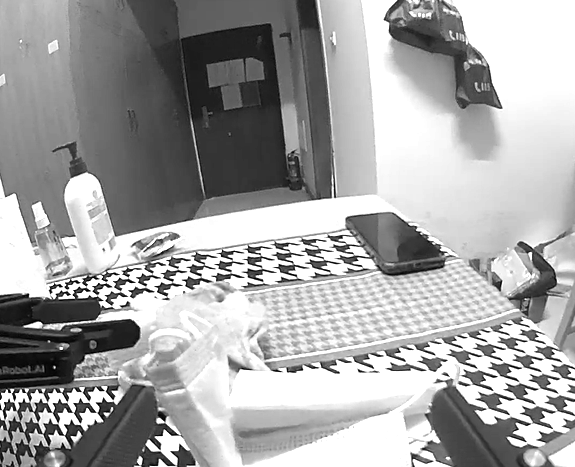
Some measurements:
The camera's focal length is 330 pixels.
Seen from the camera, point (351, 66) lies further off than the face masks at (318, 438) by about 1273 mm.
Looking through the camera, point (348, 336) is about 245 mm away.
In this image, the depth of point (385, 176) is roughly 1354 mm.
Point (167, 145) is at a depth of 2685 mm.
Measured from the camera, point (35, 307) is 189 mm away.
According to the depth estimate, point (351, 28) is 1283 mm from the camera.
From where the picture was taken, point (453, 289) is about 290 mm away.
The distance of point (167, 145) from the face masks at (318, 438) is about 2889 mm.
